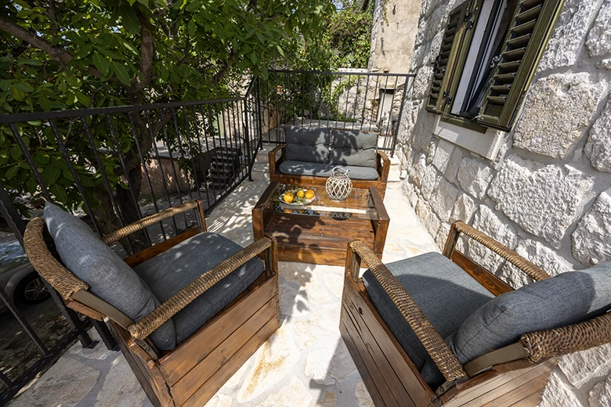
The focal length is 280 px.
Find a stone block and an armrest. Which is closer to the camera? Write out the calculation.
Stone block: pixel (540, 196), depth ≈ 118.0 cm
Armrest: pixel (201, 286), depth ≈ 86.9 cm
Comparison: 86.9 < 118.0
Closer: armrest
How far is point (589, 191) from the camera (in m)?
0.995
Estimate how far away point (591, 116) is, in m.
1.014
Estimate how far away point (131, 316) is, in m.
0.754
